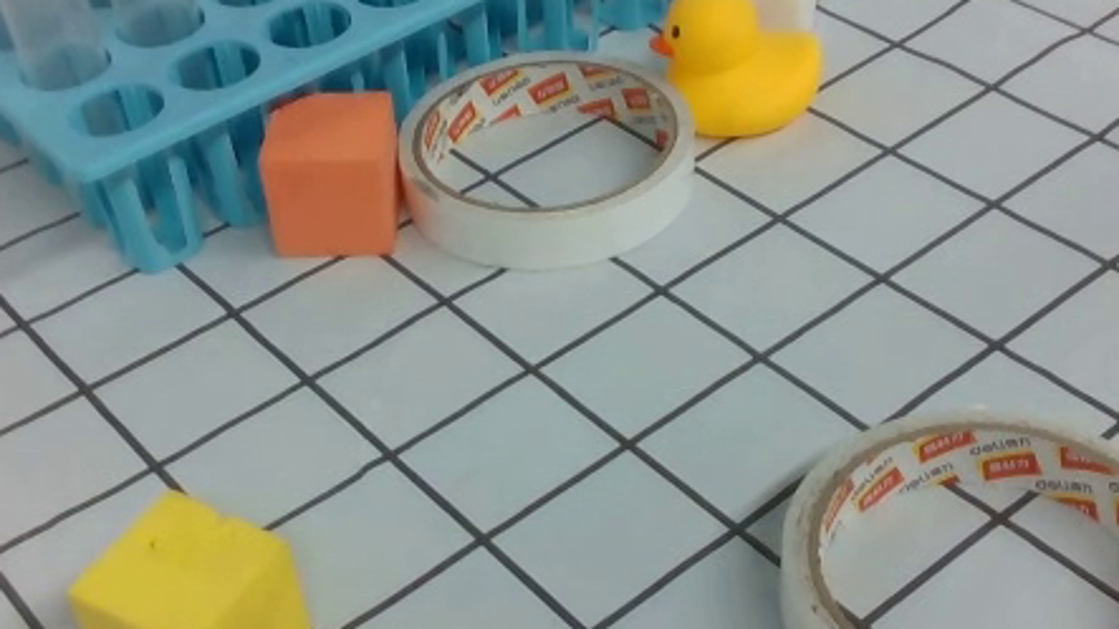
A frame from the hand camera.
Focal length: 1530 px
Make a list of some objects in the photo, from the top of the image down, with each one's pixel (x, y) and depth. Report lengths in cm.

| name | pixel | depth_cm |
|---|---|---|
| orange cube | [329, 178] | 44.3 |
| white tape roll | [483, 233] | 44.8 |

